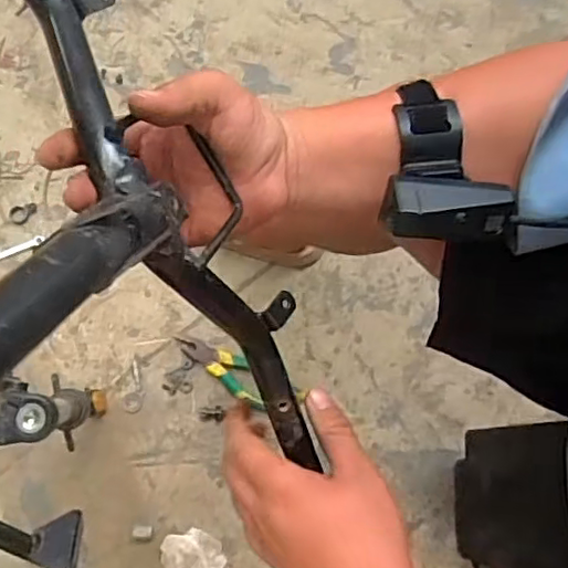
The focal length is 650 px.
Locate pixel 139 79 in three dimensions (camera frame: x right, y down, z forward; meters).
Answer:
(-0.232, -0.330, 1.003)

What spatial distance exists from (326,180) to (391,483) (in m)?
0.623

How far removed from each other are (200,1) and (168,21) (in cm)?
6.6

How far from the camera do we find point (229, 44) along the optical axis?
1047 mm

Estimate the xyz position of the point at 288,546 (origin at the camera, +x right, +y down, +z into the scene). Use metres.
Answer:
(0.001, 0.151, 0.397)

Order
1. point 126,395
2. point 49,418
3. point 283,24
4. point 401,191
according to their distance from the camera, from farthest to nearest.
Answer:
1. point 283,24
2. point 126,395
3. point 49,418
4. point 401,191

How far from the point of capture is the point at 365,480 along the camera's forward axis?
0.408m

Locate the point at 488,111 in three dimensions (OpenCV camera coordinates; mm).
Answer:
(119, -103, 395)

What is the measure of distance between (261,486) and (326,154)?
0.207 m

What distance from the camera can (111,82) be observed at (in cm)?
100.7

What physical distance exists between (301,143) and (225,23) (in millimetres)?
763

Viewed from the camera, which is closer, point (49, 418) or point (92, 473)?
point (49, 418)

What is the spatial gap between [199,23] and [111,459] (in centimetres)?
70.3

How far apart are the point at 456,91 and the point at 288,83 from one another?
0.686 m

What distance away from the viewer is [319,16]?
1.081 metres

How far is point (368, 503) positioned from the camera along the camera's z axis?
1.319ft

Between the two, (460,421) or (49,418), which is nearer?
(49,418)

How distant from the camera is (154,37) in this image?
104.4 centimetres

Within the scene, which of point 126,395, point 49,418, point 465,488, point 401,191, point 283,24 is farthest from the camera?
point 283,24

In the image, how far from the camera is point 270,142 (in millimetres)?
371

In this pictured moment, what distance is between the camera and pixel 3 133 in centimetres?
96.5

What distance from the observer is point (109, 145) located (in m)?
0.308

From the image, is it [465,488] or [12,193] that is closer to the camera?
[465,488]
